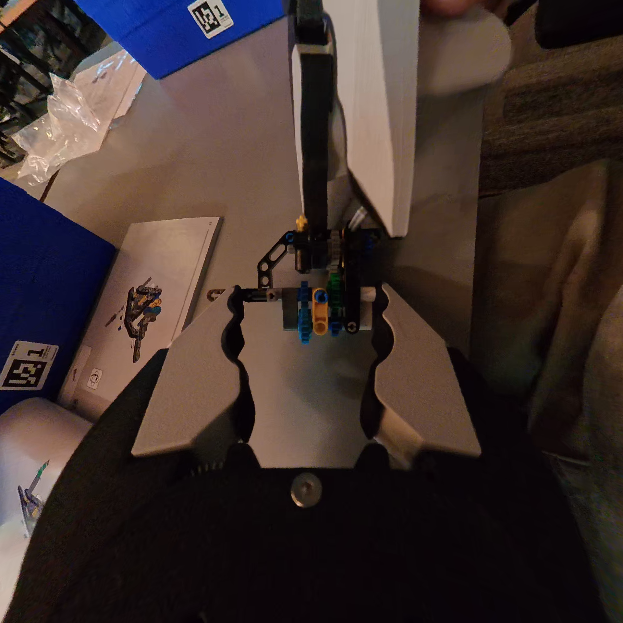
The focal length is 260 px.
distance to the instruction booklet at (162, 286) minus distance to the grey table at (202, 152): -0.043 m
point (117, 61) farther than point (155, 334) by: 0.247 m
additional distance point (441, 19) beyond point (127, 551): 0.038 m
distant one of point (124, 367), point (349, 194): point (124, 367)
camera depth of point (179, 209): 0.257 m
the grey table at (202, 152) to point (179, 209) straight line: 0.068 m
